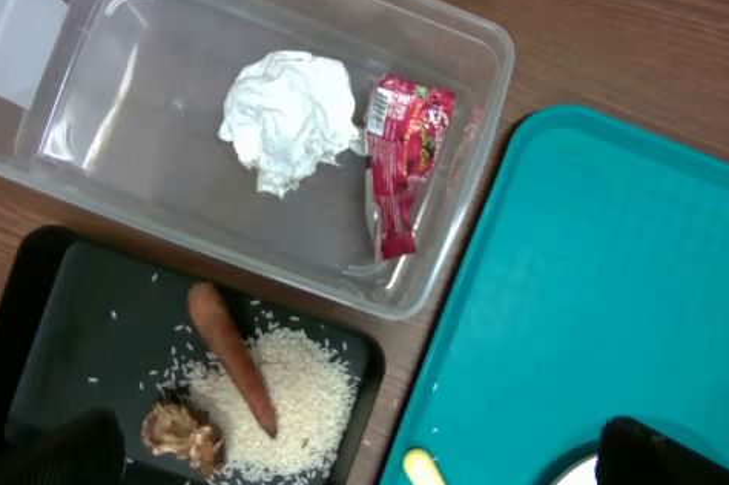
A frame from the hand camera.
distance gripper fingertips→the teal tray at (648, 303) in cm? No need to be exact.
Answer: 38 cm
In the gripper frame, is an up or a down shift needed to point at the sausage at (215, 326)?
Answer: down
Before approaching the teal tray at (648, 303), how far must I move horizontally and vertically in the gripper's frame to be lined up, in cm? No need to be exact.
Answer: right by 23 cm and down by 13 cm
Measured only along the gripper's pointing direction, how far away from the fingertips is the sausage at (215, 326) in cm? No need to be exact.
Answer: 23 cm
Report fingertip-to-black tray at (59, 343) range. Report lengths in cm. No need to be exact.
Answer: 37 cm
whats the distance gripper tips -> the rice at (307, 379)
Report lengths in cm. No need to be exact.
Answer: 30 cm
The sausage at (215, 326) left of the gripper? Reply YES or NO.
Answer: YES
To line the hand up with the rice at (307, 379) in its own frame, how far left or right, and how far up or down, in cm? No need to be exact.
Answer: left by 4 cm and down by 18 cm
